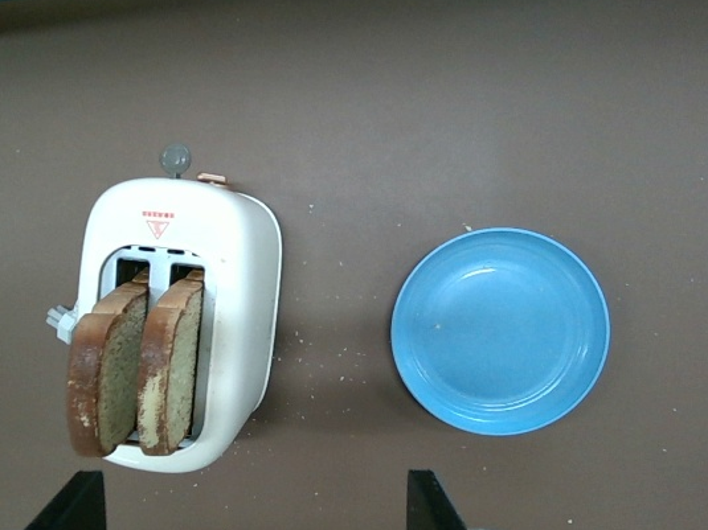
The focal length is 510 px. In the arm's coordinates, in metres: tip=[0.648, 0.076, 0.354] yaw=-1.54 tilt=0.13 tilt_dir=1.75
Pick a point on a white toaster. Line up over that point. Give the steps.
White toaster: pixel (245, 309)
Where the gripper would land: (327, 310)
Gap right in the picture ≈ -0.049 m
Gap up in the picture ≈ 0.023 m
Picture right, in the arm's axes = (cos(yaw), sin(yaw)) = (cos(-1.54), sin(-1.54)) = (0.031, -1.000)
Picture up, in the arm's axes = (-sin(yaw), cos(yaw)) = (1.000, 0.031)
Move = gap right × picture right + gap up × picture up = -0.049 × (0.031, -1.000) + 0.023 × (1.000, 0.031) = (0.021, 0.050) m
Target = tip + move = (0.648, 0.076) + (0.021, 0.050) = (0.669, 0.126) m
Length of the move = √(0.021² + 0.050²) = 0.054 m
Already lined up (within 0.02 m)? 0.054 ≥ 0.02, so no
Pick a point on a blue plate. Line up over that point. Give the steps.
Blue plate: pixel (500, 331)
Where the gripper would land: (327, 310)
Gap right in the picture ≈ 0.168 m
Gap up in the picture ≈ -0.020 m
Picture right, in the arm's axes = (cos(yaw), sin(yaw)) = (cos(-1.54), sin(-1.54)) = (0.031, -1.000)
Picture up, in the arm's axes = (-sin(yaw), cos(yaw)) = (1.000, 0.031)
Move = gap right × picture right + gap up × picture up = 0.168 × (0.031, -1.000) + (-0.020) × (1.000, 0.031) = (-0.015, -0.169) m
Target = tip + move = (0.648, 0.076) + (-0.015, -0.169) = (0.633, -0.093) m
Length of the move = √((-0.015)² + (-0.169)²) = 0.170 m
Already lined up (within 0.02 m)? 0.170 ≥ 0.02, so no
